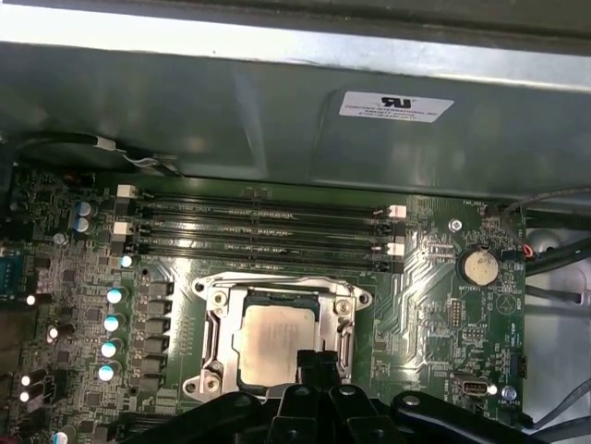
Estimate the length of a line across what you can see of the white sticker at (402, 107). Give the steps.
Actual size ≈ 3.0 cm
Endpoints: (342, 103), (444, 111)
Apparent size = sqrt((444 - 342)^2 + (111 - 103)^2) = 102 px
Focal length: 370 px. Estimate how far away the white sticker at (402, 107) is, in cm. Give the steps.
Distance from the camera = focal length * actual size / apparent size = 370 * 3.0 / 102 = 10.9 cm
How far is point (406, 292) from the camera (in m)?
0.21
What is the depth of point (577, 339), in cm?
22.7
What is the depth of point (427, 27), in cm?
6.8
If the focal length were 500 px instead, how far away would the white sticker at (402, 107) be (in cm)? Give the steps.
Distance from the camera = focal length * actual size / apparent size = 500 * 3.0 / 102 = 14.7 cm
